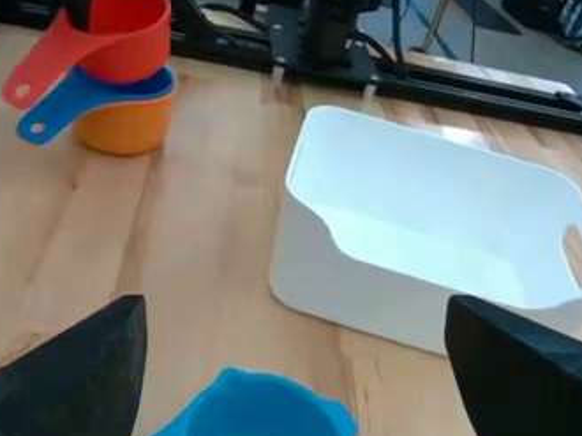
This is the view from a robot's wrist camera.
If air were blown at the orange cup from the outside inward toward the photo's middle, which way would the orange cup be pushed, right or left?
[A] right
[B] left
A
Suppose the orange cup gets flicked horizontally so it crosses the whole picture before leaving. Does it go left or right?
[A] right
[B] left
A
